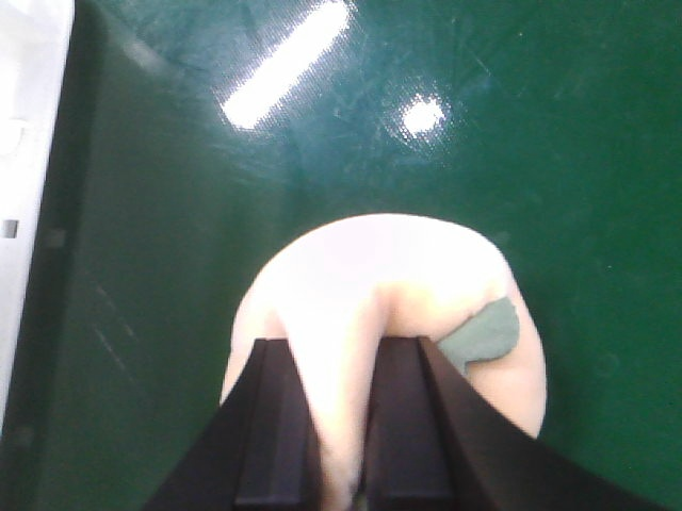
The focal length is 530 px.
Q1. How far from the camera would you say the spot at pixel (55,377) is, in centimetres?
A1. 19.7 cm.

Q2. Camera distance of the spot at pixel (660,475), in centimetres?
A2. 16.9 cm.

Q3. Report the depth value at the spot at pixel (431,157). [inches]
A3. 7.6 in.

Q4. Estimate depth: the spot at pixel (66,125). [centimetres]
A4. 20.8 cm.

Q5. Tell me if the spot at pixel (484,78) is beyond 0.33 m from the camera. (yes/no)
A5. No.

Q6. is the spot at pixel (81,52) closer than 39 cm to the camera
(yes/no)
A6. Yes.

